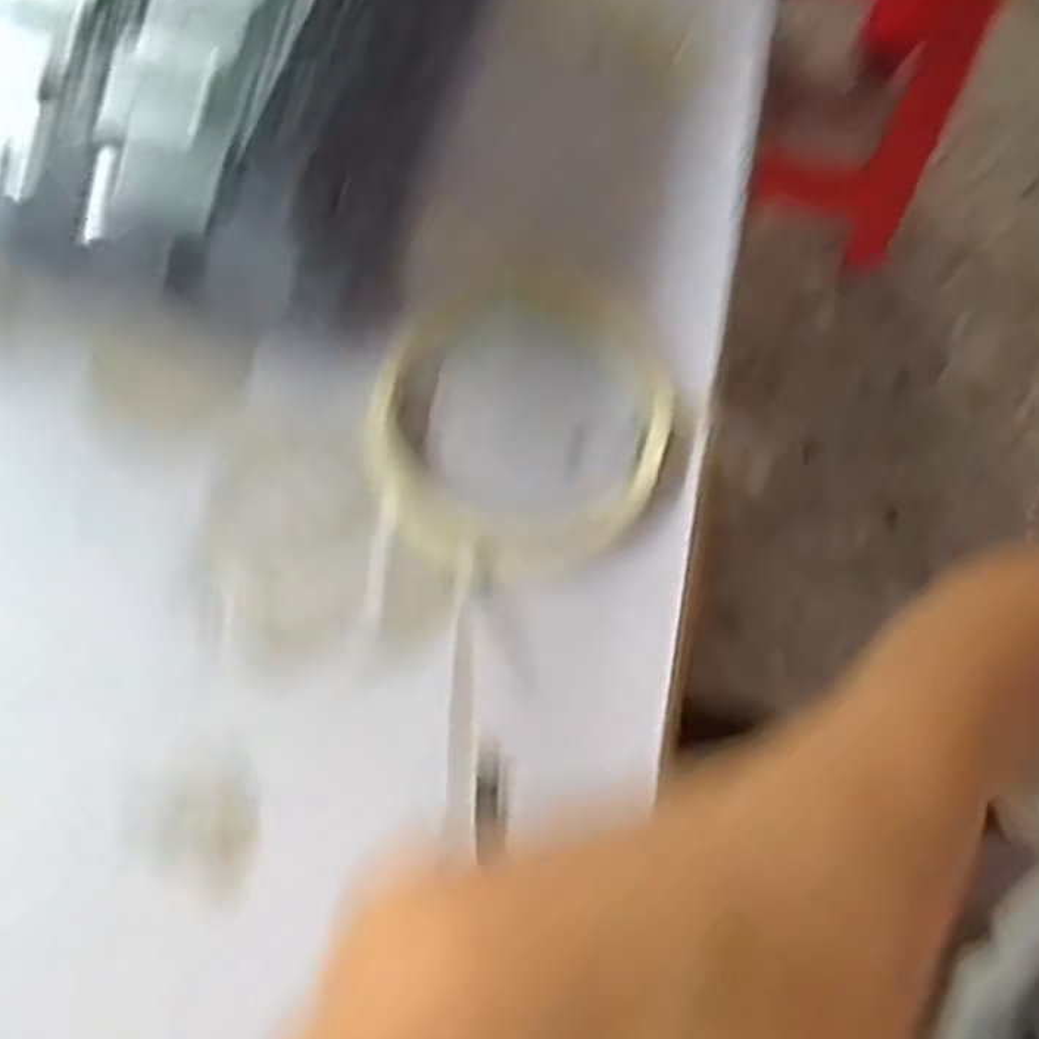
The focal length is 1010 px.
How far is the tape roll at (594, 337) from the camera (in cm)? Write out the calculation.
Edge pixels: (520, 267), (520, 579)
Real size ≈ 10.0 cm
Size in pixels = 579 - 267 = 312 px
Depth = focal length · real size / size in pixels = 1010 · 10.0 / 312 = 32.4 cm
